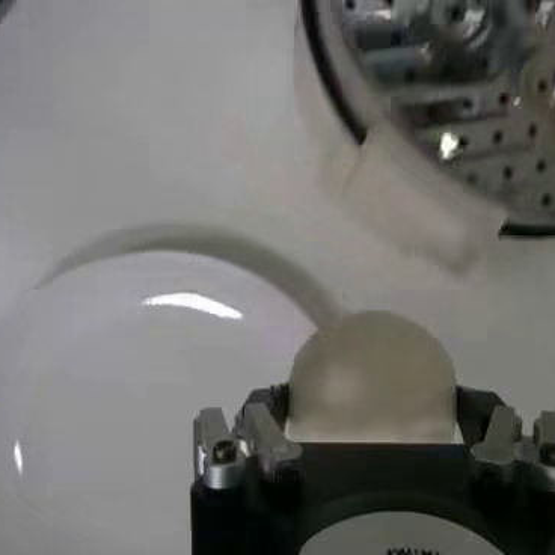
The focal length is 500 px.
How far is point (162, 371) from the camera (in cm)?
41.3
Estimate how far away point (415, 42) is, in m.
0.301
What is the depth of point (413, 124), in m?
0.306
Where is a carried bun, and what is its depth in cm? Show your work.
Pixel: (374, 377)
Endpoints: (290, 377), (454, 377)
Apparent span = 454 - 290 = 164 px
Physical span ~ 7.5 cm
Depth = focal length * physical span / apparent span = 500 * 7.5 / 164 = 22.9 cm
